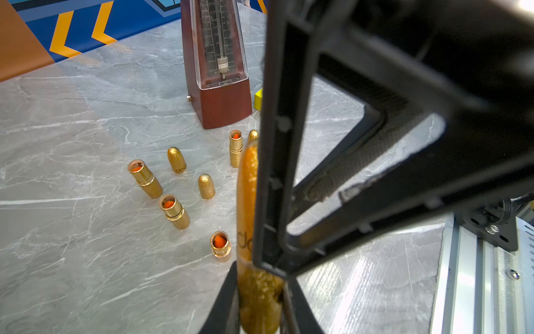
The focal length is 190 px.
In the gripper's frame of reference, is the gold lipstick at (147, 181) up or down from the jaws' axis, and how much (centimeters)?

The gripper should go 2.7 centimeters down.

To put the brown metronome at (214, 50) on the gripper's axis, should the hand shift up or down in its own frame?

The gripper should go up.

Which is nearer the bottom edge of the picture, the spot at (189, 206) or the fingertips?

The fingertips are closer to the bottom edge than the spot at (189, 206).

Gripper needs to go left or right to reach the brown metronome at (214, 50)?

It's left for the brown metronome at (214, 50).

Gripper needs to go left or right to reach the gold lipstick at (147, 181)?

It's left for the gold lipstick at (147, 181).

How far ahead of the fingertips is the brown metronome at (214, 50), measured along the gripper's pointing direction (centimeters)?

It's 22.6 centimeters.

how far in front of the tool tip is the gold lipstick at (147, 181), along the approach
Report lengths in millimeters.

Close to 122 millimeters.

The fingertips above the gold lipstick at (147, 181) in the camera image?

No.

